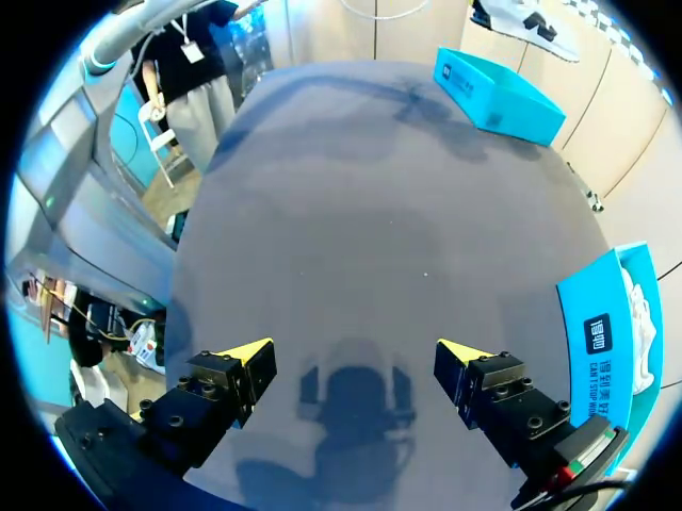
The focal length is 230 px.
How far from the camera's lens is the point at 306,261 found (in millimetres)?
291

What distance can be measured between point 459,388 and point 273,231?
302 mm

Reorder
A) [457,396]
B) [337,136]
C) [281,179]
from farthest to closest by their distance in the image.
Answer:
[337,136] → [281,179] → [457,396]

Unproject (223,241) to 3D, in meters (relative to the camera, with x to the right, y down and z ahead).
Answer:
(-0.208, -0.033, 0.308)

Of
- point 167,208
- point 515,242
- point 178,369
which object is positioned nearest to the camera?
point 178,369

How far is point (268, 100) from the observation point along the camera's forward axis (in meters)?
0.501

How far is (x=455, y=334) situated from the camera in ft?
0.816

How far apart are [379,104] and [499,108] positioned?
0.987ft

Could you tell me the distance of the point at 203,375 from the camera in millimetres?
62

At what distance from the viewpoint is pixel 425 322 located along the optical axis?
257mm

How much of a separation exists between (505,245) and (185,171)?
230.1cm

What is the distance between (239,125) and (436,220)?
0.537 m

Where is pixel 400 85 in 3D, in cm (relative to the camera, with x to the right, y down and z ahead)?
(13.6, -54.1, 52.2)

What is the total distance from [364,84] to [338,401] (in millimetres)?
760

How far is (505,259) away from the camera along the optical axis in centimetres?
28.8

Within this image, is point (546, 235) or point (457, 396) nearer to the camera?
point (457, 396)

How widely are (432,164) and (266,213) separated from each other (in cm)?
29.8

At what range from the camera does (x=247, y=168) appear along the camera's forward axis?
0.372m

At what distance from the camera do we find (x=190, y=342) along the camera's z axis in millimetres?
243

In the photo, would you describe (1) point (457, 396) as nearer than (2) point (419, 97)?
Yes

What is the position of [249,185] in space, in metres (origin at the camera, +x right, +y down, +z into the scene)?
(-0.189, -0.136, 0.352)

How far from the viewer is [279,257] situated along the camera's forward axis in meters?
0.295

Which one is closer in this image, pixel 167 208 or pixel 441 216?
pixel 441 216
